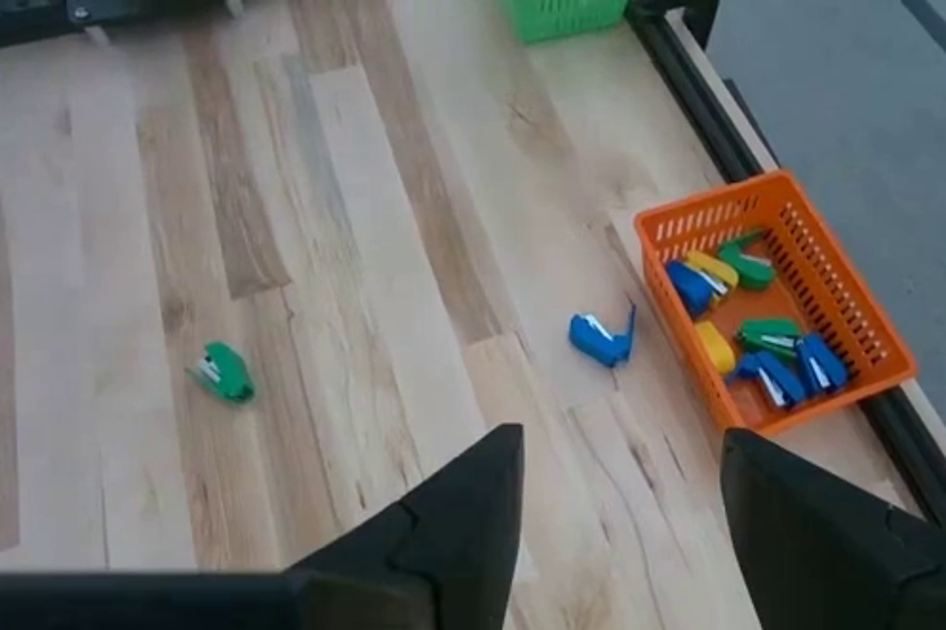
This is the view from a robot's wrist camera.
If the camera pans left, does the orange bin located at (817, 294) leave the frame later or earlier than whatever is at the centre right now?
Earlier

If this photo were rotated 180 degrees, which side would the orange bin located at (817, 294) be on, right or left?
Left

